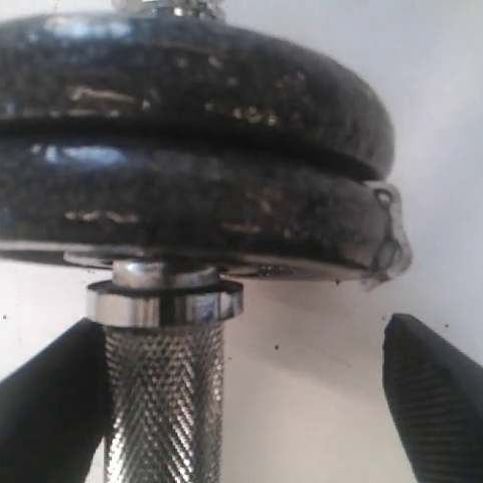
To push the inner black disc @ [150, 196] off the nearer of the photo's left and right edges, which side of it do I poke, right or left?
right
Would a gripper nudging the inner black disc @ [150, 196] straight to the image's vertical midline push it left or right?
right
